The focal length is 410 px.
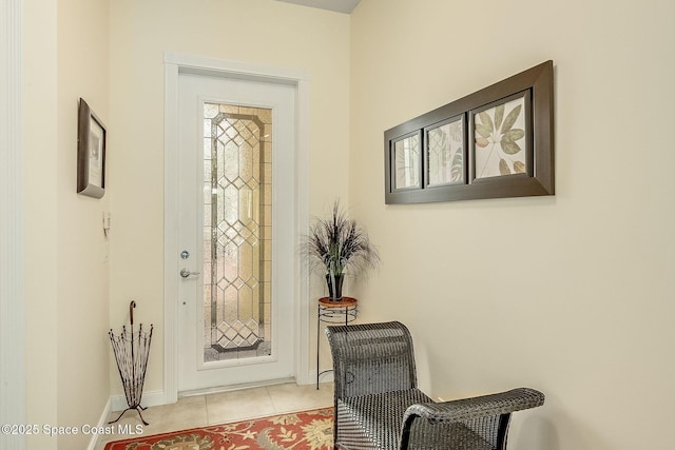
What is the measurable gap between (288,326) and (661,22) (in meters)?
2.76

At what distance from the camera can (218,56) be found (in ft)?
9.50

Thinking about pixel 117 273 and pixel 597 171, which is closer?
pixel 597 171

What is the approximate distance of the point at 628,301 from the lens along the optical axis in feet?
3.91

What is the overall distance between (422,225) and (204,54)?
1.92 m

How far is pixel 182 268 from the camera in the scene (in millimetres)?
2889

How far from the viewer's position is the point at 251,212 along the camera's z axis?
307cm

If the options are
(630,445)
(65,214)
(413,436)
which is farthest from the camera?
(65,214)

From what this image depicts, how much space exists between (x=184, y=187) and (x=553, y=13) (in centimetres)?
236

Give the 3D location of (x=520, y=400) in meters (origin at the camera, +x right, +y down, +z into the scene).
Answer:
(0.61, 0.58, 1.37)

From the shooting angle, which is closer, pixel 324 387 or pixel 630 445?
pixel 630 445

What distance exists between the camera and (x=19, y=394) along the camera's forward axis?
5.35ft

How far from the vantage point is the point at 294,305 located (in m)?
3.14

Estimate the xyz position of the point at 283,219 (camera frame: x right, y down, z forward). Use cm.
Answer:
(-41, -4, 314)

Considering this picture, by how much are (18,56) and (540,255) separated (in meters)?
2.11

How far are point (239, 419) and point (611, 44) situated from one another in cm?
261

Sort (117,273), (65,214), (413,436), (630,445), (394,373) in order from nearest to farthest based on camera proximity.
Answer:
(630,445) → (413,436) → (65,214) → (394,373) → (117,273)

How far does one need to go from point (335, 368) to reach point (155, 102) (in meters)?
2.07

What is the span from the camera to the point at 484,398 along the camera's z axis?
1.38 metres

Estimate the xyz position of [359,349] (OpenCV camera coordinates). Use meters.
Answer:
(0.11, 0.61, 2.04)

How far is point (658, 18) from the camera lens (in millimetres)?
1105

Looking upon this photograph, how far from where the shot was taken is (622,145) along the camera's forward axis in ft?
3.95

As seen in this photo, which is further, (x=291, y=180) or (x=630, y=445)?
(x=291, y=180)
